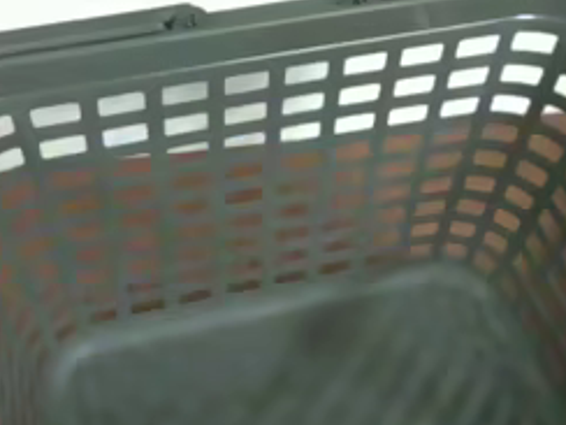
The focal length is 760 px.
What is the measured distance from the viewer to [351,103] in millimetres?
469

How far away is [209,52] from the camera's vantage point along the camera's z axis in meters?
0.408

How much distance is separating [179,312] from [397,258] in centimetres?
17.5

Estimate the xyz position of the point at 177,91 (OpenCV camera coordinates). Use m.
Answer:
(-0.060, -0.067, 0.421)

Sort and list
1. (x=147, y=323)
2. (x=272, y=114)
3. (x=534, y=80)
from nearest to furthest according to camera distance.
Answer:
(x=272, y=114)
(x=534, y=80)
(x=147, y=323)

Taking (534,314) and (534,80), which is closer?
(534,80)

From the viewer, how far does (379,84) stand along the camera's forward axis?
18.62 inches

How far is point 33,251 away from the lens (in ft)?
1.515

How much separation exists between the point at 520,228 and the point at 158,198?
26.3 centimetres

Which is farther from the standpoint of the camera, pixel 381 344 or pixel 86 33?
pixel 381 344

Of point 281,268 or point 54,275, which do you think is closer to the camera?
point 54,275

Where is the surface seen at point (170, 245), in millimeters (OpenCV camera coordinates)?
(-77, 22, 504)

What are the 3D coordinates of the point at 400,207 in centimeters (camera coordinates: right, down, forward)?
(8.3, -0.3, 55.4)

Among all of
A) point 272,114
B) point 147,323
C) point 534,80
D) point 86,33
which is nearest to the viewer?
point 86,33

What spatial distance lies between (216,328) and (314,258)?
0.295ft

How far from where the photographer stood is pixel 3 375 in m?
0.409

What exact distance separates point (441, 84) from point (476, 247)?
0.542 ft

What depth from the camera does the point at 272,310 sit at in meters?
0.576

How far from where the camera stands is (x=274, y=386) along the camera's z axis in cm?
53.8

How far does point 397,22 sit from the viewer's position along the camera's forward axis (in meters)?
0.434

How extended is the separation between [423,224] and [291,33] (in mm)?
216

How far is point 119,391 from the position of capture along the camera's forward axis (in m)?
0.526

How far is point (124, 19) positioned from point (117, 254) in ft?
0.550
